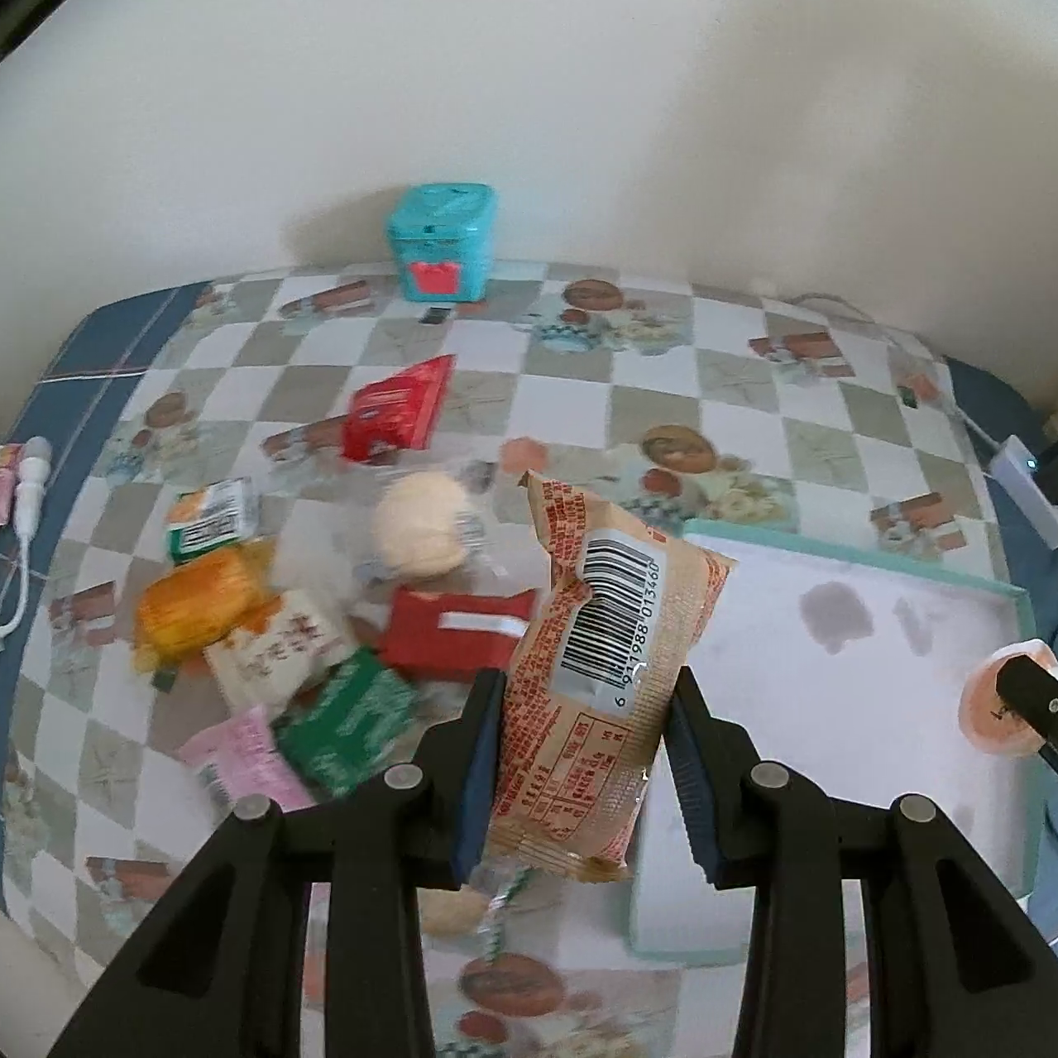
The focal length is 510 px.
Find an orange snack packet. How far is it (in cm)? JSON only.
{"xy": [592, 671], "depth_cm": 10.4}
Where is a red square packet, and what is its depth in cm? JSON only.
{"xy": [441, 638], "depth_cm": 24.2}
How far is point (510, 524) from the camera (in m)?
0.301
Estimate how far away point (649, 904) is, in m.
0.211
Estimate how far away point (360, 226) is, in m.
0.382
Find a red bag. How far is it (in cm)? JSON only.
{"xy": [390, 414], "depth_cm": 27.4}
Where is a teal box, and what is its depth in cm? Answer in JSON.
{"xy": [441, 227], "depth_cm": 31.5}
